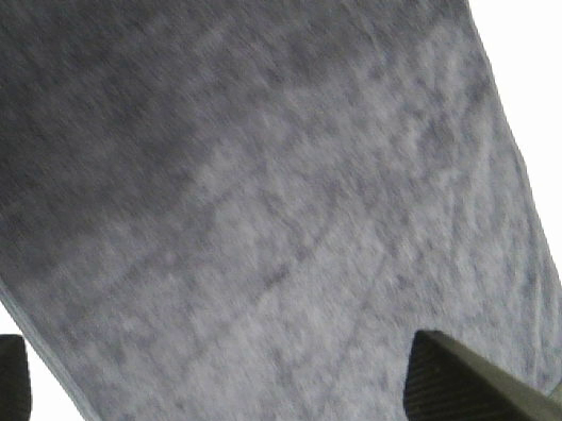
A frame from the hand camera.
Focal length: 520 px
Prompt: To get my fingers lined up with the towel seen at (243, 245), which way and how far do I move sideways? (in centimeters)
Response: Maybe 1.5 cm right.

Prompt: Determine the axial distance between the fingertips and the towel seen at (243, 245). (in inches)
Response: Estimated 6.0 in.

